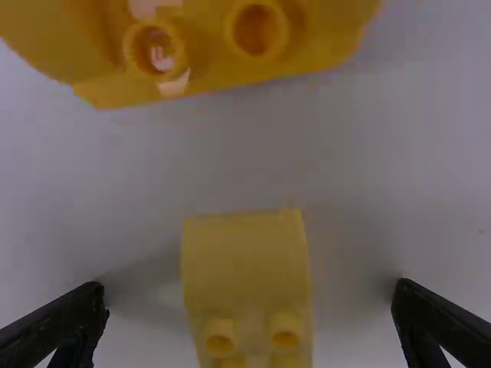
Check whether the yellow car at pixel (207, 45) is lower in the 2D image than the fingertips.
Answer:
No.
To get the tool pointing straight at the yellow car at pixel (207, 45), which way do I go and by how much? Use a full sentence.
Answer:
The planar move that aligns the end effector with the yellow car at pixel (207, 45) is 0.3 inches left and 2.8 inches up.
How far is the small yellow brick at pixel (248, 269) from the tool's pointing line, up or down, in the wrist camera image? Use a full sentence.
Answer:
To bring the jaws onto the small yellow brick at pixel (248, 269) vertically in the wrist view, the gripper should travel 1.0 inches up.
